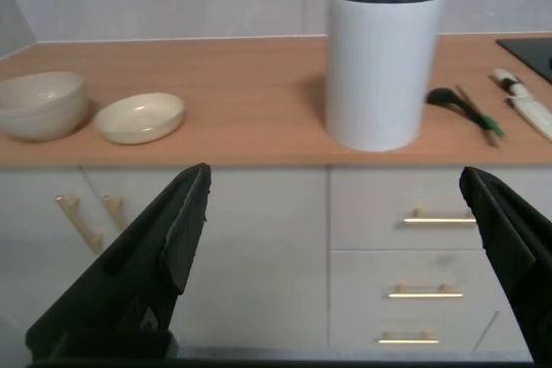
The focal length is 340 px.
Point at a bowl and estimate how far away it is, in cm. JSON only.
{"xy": [143, 117], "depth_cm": 53.5}
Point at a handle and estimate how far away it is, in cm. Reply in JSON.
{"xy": [113, 203], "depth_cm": 52.6}
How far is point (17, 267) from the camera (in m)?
0.67
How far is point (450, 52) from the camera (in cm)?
73.9
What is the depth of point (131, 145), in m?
0.48
